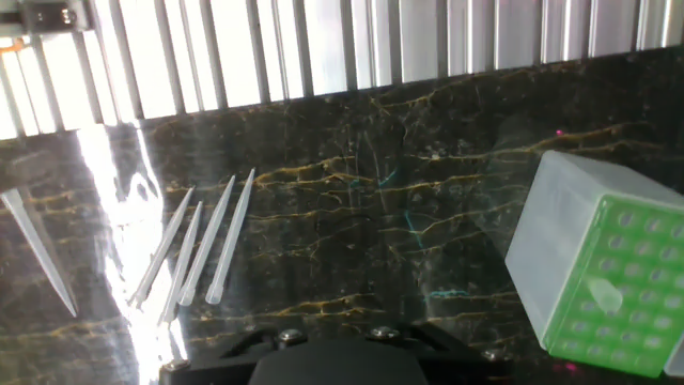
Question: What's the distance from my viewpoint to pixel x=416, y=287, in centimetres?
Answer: Looks like 48.9 centimetres.

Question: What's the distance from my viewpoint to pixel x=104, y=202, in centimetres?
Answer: Looks like 47.7 centimetres.

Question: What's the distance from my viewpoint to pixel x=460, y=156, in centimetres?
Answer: Looks like 44.2 centimetres.

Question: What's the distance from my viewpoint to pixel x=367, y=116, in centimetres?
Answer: Looks like 43.5 centimetres.

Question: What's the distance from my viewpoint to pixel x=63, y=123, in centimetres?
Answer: Looks like 45.4 centimetres.

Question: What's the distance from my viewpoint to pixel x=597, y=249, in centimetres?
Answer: Looks like 32.3 centimetres.

